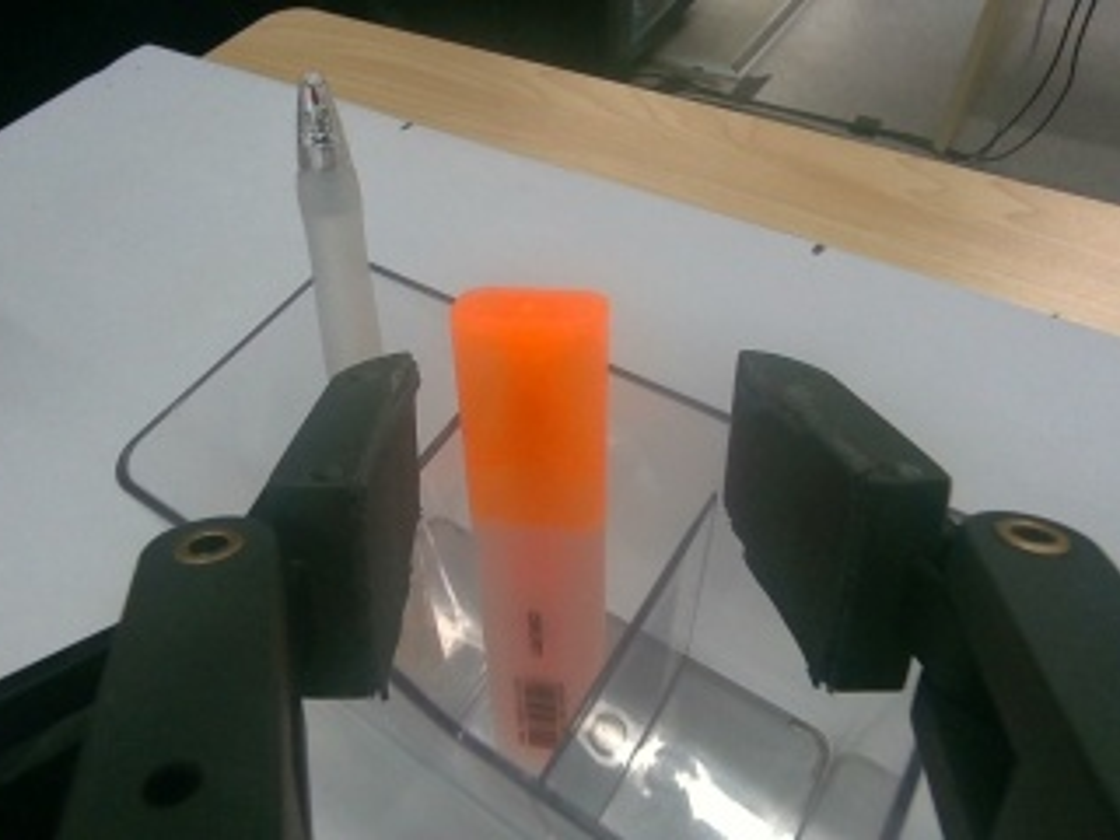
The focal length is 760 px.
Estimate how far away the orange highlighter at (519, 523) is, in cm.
13.7
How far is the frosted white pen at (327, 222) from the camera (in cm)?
13.6
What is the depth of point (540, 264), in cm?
29.6
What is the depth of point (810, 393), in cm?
9.1
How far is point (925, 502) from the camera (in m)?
0.075
